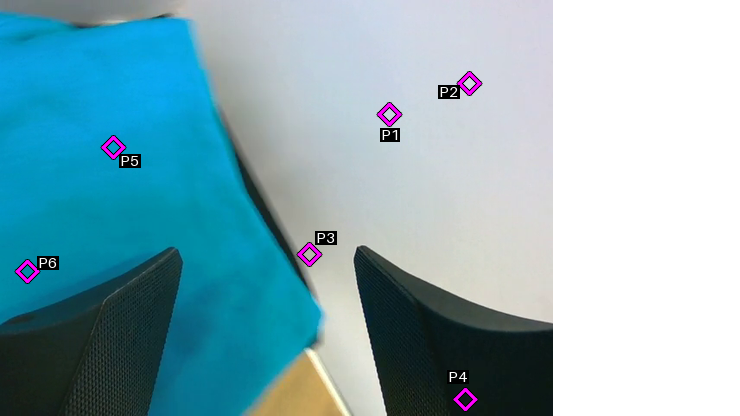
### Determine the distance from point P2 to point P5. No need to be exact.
0.18 meters.

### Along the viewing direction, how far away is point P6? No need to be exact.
0.13 meters.

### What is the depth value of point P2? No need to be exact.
0.17 meters.

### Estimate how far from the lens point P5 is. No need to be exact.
0.16 meters.

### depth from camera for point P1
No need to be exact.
0.20 meters.

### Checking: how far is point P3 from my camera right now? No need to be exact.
0.29 meters.

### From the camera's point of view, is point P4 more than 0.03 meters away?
Yes.

